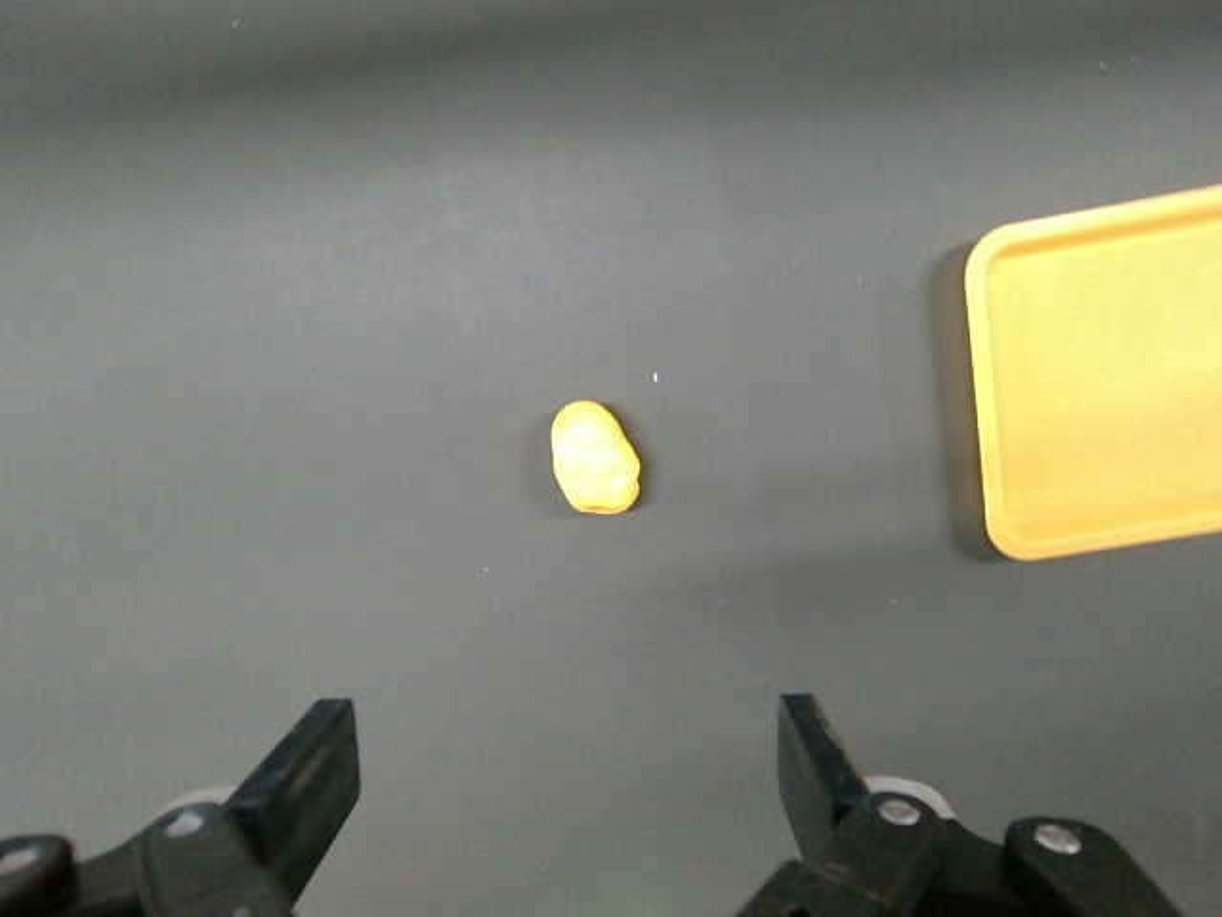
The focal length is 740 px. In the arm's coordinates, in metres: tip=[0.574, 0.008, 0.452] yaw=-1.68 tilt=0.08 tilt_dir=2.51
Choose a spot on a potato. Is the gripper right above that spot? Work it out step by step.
Potato: pixel (596, 461)
Where the gripper would land: (625, 460)
Gap right in the image ≈ -0.022 m
Gap up in the image ≈ 0.001 m
Image right, in the arm's axes = (cos(yaw), sin(yaw)) = (cos(-1.68), sin(-1.68)) = (-0.109, -0.994)
Image up, in the arm's axes = (-sin(yaw), cos(yaw)) = (0.994, -0.109)
Move = gap right × image right + gap up × image up = -0.022 × (-0.109, -0.994) + 0.001 × (0.994, -0.109) = (0.003, 0.022) m
New position = tip + move = (0.574, 0.008) + (0.003, 0.022) = (0.577, 0.030) m
Length of the move = √(0.003² + 0.022²) = 0.022 m
Lined up (within 0.02 m)? 0.022 ≥ 0.02, so no
